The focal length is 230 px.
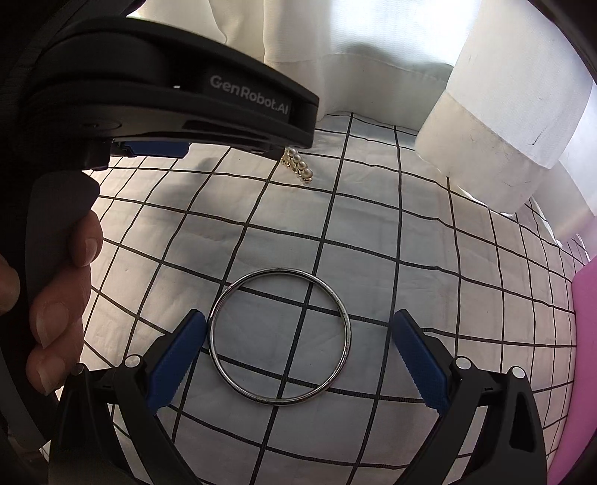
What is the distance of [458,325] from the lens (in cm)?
10.4

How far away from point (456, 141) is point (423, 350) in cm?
14.8

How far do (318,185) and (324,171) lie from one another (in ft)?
0.05

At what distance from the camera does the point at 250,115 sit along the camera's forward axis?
0.156ft

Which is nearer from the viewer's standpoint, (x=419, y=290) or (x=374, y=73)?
(x=419, y=290)

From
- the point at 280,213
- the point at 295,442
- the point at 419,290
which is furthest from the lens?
the point at 280,213

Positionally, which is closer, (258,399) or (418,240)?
(258,399)

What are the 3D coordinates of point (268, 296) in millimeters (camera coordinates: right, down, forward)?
(-15, 23, 115)

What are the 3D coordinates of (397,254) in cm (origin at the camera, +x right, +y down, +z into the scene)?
(5.8, 0.2, 12.5)

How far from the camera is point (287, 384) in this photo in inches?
3.71

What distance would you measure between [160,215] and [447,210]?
0.21 m

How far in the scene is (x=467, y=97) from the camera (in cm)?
9.6

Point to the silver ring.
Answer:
[280,335]

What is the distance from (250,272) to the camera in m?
0.12

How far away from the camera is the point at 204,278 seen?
0.12m

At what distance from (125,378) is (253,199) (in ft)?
0.41

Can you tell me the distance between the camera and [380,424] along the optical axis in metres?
0.08

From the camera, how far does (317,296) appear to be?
115mm
